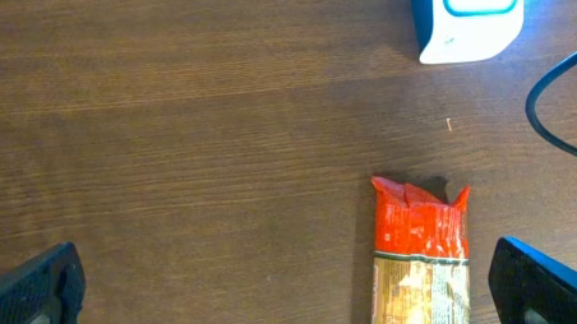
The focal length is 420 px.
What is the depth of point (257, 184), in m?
0.391
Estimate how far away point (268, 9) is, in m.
0.432
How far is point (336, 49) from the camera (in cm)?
43.0
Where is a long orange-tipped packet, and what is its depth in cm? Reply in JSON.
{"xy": [420, 311], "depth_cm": 34.5}
